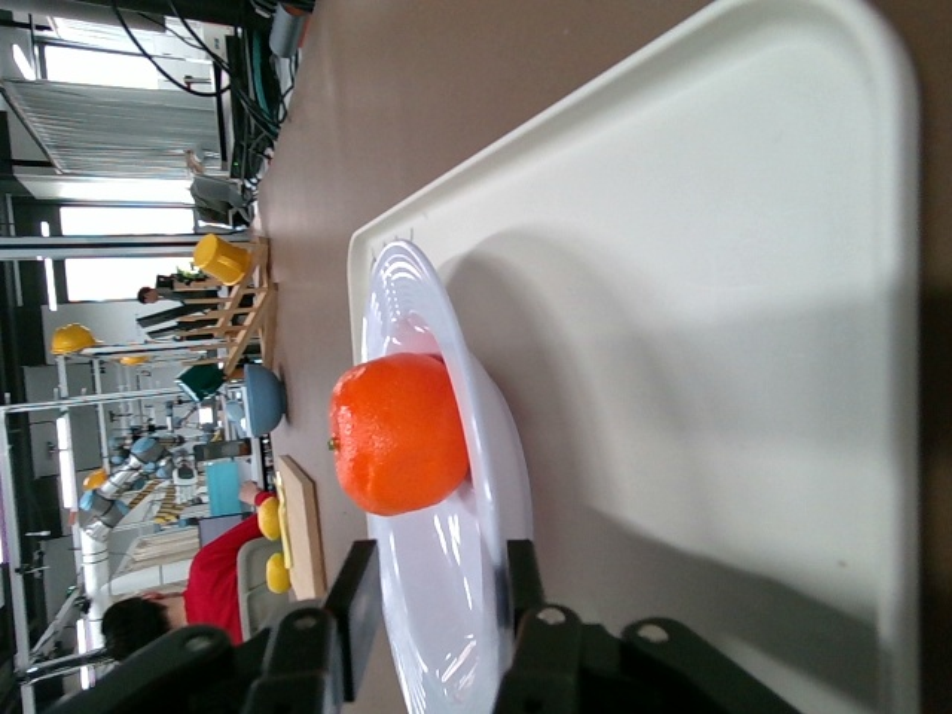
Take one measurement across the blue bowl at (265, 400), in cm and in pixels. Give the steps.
Physical span ≈ 11.2 cm
Opposite edges: (264, 367), (266, 431)
Apparent span = √((266 - 264)² + (431 - 367)²) = 64 px
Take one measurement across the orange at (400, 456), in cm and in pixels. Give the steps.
Physical span ≈ 5.9 cm
Opposite edges: (376, 359), (413, 509)
Apparent span = √((413 - 376)² + (509 - 359)²) = 154 px
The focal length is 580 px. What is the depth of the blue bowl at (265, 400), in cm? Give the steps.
Depth = focal length × physical span / apparent span = 580 × 11.2 / 64 = 101.5 cm
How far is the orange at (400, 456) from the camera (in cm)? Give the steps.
Depth = focal length × physical span / apparent span = 580 × 5.9 / 154 = 22.2 cm
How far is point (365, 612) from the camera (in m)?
0.14
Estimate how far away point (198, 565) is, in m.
1.83
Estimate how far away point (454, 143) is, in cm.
27.8
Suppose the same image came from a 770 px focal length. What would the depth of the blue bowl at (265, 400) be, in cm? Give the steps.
Depth = focal length × physical span / apparent span = 770 × 11.2 / 64 = 134.8 cm
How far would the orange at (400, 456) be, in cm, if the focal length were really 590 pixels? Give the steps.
Depth = focal length × physical span / apparent span = 590 × 5.9 / 154 = 22.6 cm
